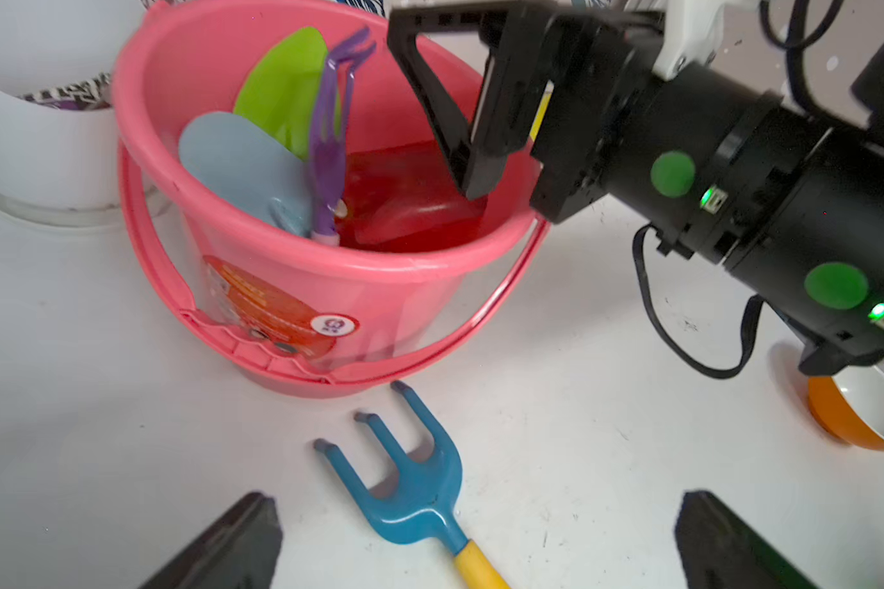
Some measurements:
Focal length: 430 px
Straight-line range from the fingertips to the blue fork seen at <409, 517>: 201 millimetres.
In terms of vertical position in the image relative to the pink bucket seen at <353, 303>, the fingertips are further down.
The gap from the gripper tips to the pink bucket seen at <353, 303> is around 126 millimetres.
